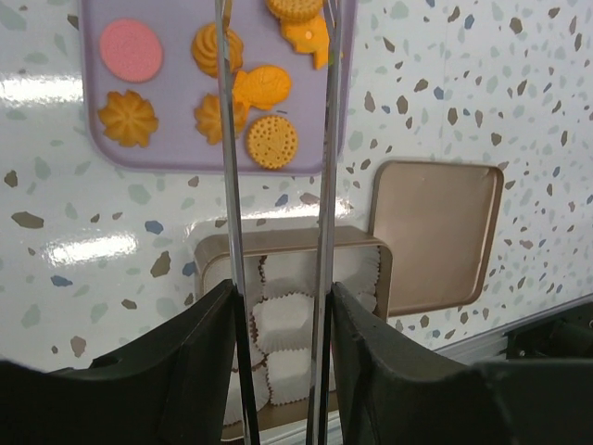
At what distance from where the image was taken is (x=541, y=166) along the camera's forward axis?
1.591 feet

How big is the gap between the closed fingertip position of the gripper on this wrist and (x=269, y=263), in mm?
218

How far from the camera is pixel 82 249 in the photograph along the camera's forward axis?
0.299 metres

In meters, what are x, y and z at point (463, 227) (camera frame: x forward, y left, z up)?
(0.455, -0.204, -0.003)

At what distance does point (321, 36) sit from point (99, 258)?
0.270 m

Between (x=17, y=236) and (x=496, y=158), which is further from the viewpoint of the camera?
(x=496, y=158)

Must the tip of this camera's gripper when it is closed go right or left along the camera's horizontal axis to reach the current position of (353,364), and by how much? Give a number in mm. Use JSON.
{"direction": "right", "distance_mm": 19}

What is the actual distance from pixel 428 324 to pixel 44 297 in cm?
42.8

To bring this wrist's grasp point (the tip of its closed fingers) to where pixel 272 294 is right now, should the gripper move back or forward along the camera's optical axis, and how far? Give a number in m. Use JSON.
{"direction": "forward", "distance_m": 0.203}

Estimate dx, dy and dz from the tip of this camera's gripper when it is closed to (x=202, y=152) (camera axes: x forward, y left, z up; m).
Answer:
(0.166, 0.079, 0.088)

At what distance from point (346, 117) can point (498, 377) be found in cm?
33.7

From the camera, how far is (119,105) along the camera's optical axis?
274mm

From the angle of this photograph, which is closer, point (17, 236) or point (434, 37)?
point (17, 236)

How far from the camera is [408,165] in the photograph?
1.312 ft

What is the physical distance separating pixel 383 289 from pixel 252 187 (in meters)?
0.169

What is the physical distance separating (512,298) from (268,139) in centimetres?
44.0

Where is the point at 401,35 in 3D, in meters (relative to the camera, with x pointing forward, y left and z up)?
(0.361, -0.100, 0.191)

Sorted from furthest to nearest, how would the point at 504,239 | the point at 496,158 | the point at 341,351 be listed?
1. the point at 504,239
2. the point at 496,158
3. the point at 341,351

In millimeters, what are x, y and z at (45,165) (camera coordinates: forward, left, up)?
(276, 198, 46)

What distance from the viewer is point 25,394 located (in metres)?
0.036

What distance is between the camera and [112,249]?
30.8cm

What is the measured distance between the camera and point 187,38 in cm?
28.8

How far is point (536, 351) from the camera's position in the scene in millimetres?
556

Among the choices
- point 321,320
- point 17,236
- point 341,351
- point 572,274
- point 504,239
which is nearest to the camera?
point 341,351

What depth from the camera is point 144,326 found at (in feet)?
1.098

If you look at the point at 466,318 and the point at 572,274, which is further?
the point at 572,274

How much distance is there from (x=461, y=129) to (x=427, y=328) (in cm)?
25.6
